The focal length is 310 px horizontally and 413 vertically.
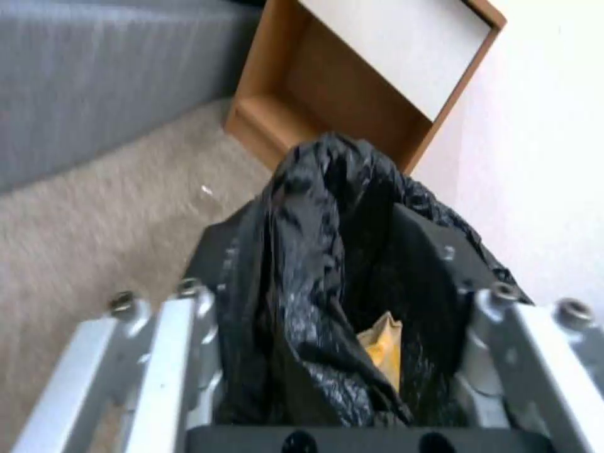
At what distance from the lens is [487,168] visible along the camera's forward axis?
34.52 inches

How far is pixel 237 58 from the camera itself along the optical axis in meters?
0.784

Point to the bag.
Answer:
(314,302)

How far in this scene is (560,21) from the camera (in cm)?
72.7

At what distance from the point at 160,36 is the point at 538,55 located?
2.833 feet

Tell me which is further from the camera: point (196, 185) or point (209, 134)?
point (209, 134)

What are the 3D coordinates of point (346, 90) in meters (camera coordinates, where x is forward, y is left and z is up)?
(0.913, -0.133, 0.298)

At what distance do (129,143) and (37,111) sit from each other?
18.4 cm

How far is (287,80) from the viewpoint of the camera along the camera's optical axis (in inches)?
37.14

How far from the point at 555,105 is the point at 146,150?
964 mm

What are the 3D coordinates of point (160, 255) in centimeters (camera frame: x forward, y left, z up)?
(44.1, 20.3, -3.4)

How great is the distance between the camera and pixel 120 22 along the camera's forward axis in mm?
393

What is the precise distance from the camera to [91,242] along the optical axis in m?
0.398

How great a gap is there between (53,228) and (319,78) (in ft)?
2.417

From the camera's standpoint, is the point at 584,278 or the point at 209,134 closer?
the point at 209,134

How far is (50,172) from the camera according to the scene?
409 mm

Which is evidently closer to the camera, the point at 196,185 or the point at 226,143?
the point at 196,185

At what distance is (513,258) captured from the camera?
0.927m
